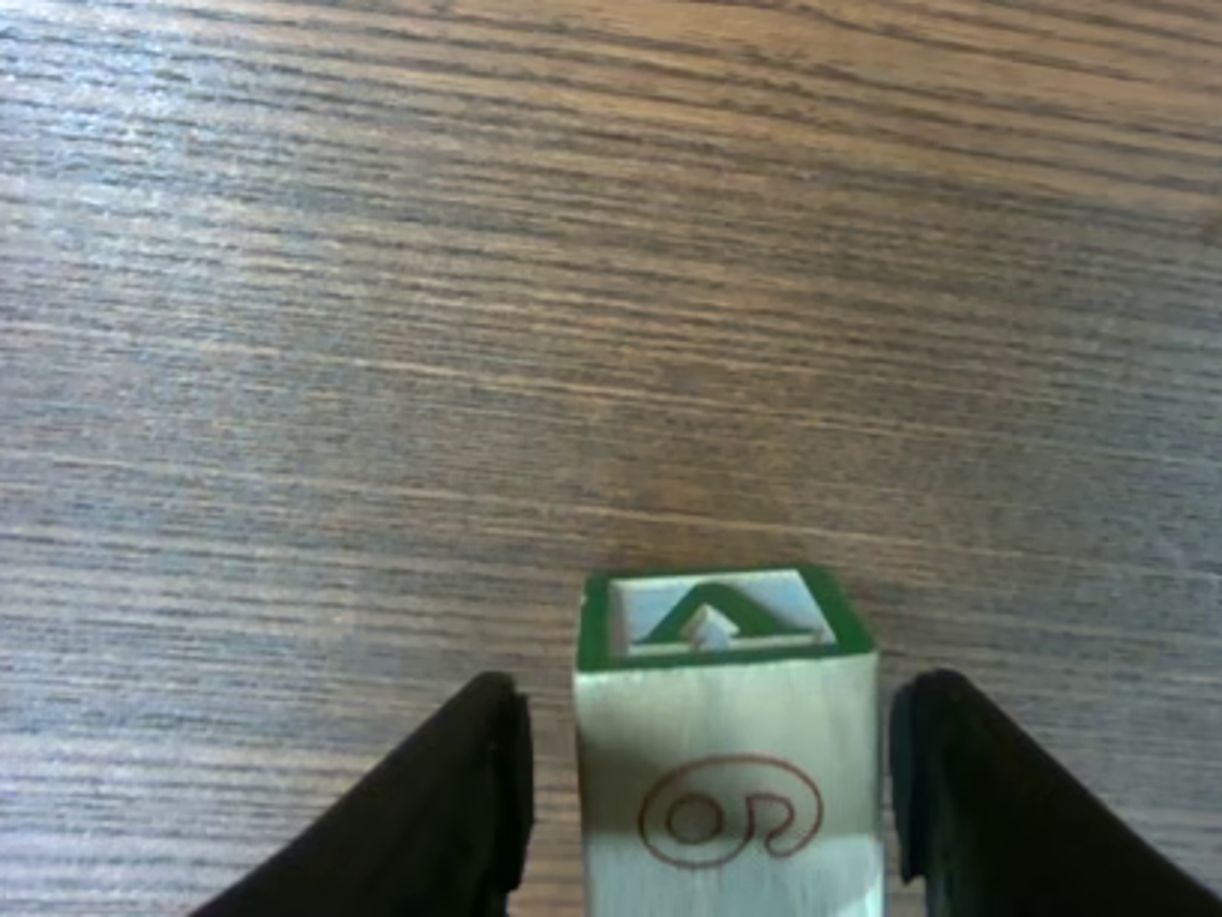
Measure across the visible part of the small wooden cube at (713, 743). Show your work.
Physical size ~ 2.9 cm
Edge pixels: (580, 747), (879, 740)
Size in the image = sqrt((879 - 580)**2 + (747 - 740)**2) = 299 px
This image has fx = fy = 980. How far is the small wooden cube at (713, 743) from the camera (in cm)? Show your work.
Depth = focal length * physical size / size in the image = 980 * 2.9 / 299 = 9.5 cm
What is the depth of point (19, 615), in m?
0.11
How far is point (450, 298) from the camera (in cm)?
11.4
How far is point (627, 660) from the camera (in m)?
0.10
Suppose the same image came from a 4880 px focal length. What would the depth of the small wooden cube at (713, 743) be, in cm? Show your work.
Depth = focal length * physical size / size in the image = 4880 * 2.9 / 299 = 47.3 cm
